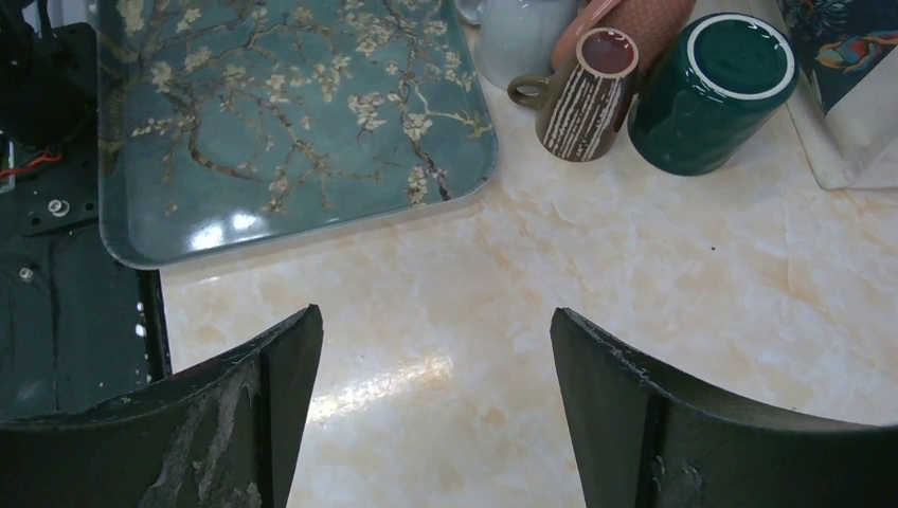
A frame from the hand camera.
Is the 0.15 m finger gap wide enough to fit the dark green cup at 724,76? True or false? True.
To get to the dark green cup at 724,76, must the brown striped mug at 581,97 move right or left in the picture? Right.
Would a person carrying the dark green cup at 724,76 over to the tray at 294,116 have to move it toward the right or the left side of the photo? Left.
